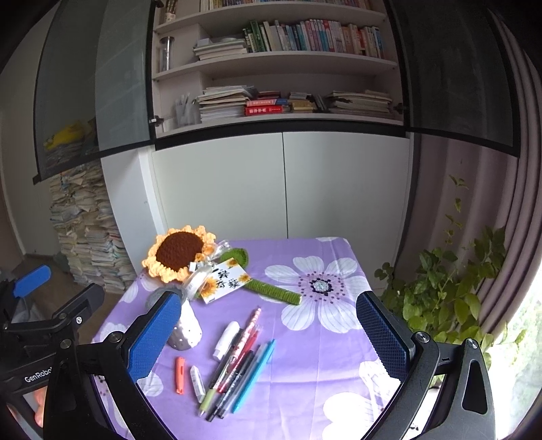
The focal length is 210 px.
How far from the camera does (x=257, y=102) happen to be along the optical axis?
0.638 m

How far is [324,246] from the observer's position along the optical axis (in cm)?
57.4

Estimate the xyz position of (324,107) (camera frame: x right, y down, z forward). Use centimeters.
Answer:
(24.1, -54.0, 77.4)

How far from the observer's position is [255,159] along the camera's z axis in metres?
0.719

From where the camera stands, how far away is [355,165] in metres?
0.711

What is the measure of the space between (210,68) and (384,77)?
2.531ft

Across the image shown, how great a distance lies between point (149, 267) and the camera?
451 millimetres

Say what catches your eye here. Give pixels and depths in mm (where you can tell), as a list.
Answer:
- cup (184, 333): 288 mm
- potted plant (454, 287)
- pens (237, 365): 271 mm

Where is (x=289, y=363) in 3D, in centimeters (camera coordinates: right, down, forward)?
(3.1, 20.5, 27.8)

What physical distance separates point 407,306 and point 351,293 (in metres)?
0.199

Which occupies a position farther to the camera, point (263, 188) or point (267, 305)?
point (263, 188)

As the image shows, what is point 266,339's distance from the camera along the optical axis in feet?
1.065

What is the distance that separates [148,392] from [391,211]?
98.0cm

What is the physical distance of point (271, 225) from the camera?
83.8 centimetres

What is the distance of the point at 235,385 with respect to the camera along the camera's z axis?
0.241 metres

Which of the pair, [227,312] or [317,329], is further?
[227,312]

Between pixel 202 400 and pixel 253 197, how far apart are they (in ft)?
2.240

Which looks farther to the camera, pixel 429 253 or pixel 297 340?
pixel 429 253
